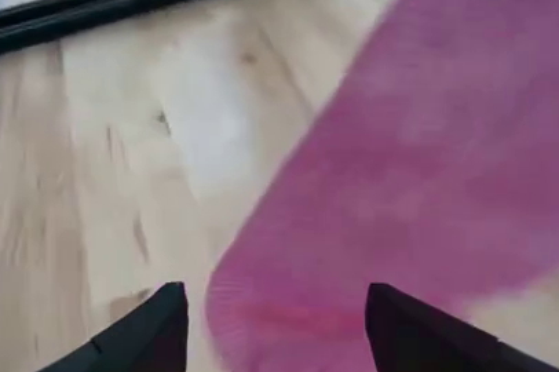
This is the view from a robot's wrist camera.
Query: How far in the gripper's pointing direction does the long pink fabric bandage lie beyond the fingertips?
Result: around 0.254 m
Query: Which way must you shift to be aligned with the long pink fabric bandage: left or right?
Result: right
